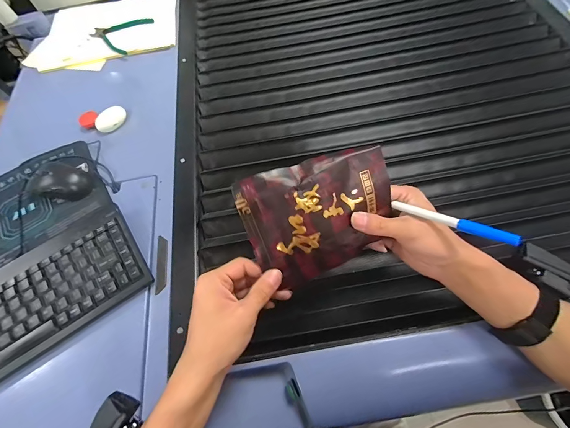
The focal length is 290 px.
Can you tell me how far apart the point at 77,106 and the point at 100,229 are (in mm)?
345

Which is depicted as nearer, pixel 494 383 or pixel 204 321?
pixel 204 321

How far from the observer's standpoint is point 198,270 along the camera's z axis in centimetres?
42.4

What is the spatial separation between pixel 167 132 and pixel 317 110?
11.11 inches

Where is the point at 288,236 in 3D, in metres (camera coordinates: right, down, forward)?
(0.003, 0.022, 0.299)

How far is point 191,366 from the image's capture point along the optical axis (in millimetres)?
261

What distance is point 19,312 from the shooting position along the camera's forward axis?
1.264 ft

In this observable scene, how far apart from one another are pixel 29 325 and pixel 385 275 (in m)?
0.473

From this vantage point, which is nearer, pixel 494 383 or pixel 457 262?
pixel 457 262

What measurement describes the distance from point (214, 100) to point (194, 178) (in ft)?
0.614

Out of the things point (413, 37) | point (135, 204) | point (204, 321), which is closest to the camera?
point (204, 321)

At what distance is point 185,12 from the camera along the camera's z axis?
71.5cm

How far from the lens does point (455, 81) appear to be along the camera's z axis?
53.6cm

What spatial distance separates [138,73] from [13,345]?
0.538 m

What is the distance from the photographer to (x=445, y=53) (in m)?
0.581

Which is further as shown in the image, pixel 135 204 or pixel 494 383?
pixel 135 204

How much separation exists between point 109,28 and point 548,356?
0.985 meters

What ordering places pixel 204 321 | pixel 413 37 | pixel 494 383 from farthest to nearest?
pixel 413 37, pixel 494 383, pixel 204 321

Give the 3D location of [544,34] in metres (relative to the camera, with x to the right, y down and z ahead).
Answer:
(0.500, -0.346, 0.565)

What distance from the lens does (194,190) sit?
48.3cm

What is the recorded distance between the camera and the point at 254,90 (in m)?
0.591

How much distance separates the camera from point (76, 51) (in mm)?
667

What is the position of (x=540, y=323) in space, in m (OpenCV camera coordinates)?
(0.254, 0.108, 0.291)
